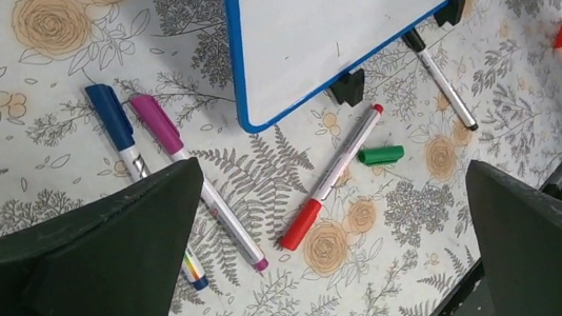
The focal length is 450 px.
So, is the marker at pixel (300, 226) currently right of my fingers?
Answer: Nope
Would the fingertips end up beyond the marker at pixel (300, 226) if the gripper moved forward exactly 11 centimeters?
Answer: Yep
